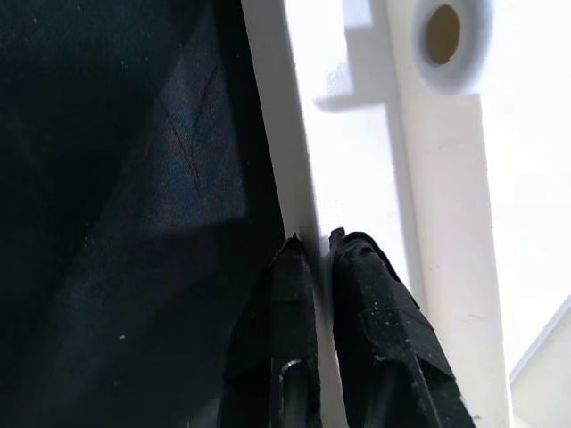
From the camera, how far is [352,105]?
0.427 ft

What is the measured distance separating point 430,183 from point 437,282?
4.2cm

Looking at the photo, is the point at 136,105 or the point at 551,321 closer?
the point at 136,105

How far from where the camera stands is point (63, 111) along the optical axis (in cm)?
9.5

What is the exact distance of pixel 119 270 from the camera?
106 mm

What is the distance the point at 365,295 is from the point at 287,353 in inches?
0.78

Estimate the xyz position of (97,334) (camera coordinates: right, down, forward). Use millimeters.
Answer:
(-54, 37, 107)

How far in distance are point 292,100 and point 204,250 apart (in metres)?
0.06

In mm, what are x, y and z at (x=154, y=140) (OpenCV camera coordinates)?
(-37, -20, 105)

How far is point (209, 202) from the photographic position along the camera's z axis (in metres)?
0.11

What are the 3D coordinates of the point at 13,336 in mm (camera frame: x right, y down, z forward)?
(-72, 34, 98)

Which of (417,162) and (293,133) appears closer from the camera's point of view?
(293,133)

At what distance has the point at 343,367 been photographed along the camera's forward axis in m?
0.07

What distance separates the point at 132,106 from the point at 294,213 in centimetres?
5.4

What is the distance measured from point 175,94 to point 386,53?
7.2 cm

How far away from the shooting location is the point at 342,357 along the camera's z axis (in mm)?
75

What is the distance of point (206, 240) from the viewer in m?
0.12

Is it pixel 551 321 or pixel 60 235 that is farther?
pixel 551 321

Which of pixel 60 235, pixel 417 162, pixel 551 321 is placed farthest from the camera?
pixel 551 321

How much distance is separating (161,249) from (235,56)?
0.06 meters

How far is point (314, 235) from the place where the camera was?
0.09m

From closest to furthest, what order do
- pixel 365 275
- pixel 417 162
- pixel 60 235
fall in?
pixel 365 275
pixel 60 235
pixel 417 162

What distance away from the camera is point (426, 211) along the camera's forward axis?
0.476ft
